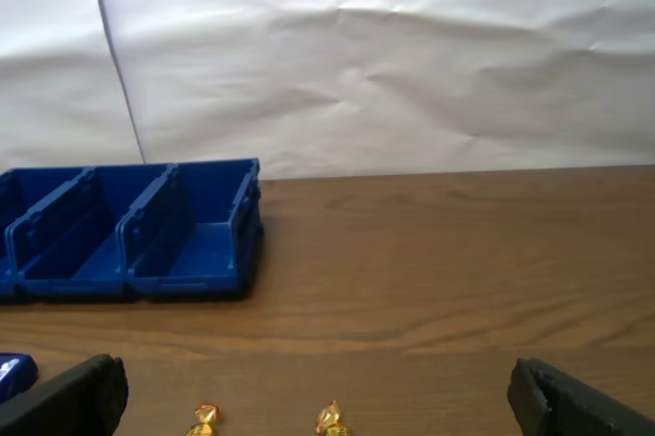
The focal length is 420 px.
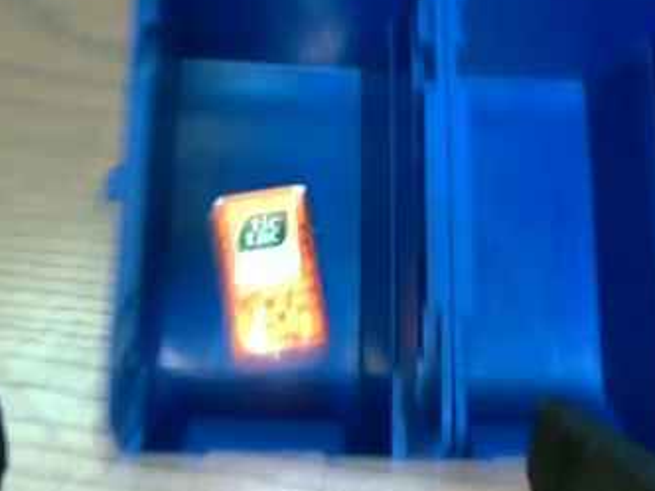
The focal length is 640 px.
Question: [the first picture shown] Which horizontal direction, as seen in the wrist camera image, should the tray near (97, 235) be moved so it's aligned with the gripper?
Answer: right

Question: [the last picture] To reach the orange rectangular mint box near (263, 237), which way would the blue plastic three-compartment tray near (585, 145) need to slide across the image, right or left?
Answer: left

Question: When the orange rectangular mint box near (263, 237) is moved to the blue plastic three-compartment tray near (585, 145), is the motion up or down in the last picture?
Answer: up

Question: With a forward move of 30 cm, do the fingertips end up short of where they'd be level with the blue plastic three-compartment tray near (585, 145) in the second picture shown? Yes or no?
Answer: no

